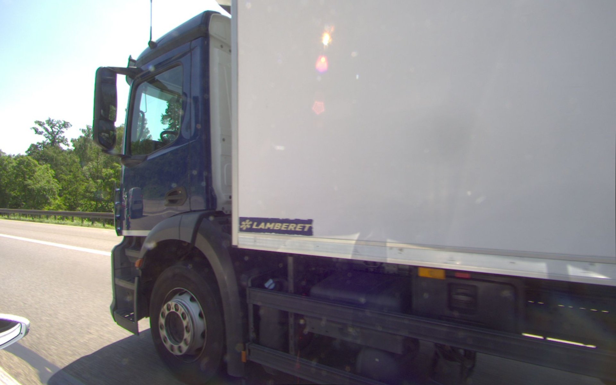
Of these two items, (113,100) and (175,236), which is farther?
(113,100)

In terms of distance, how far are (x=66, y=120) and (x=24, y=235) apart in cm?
7762

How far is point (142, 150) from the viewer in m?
2.96

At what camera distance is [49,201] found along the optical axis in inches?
1724

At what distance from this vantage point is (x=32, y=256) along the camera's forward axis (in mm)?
8299

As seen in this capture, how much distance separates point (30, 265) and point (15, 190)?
75257 millimetres

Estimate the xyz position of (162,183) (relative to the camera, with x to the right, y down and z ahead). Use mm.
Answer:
(-1278, -124, 2759)

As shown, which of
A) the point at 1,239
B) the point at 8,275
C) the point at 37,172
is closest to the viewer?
the point at 8,275

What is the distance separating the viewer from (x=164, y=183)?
2744 mm

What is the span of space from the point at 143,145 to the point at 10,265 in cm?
702

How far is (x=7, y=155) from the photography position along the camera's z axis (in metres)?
53.1

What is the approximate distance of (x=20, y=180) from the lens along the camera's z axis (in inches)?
2112

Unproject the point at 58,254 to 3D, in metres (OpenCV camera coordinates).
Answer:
(-6.87, 1.48, 8.66)

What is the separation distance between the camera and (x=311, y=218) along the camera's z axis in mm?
1735

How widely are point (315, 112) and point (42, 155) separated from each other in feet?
287

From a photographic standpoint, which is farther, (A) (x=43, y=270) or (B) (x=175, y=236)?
(A) (x=43, y=270)

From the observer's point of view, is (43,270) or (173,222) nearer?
(173,222)

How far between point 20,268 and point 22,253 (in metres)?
2.27

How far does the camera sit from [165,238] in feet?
8.37

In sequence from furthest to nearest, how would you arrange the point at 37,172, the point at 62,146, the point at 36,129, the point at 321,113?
the point at 36,129 > the point at 62,146 > the point at 37,172 > the point at 321,113

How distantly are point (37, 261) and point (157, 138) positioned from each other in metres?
7.16

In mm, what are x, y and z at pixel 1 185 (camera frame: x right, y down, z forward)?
(-56468, -2199, 58032)

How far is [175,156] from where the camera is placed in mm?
2679
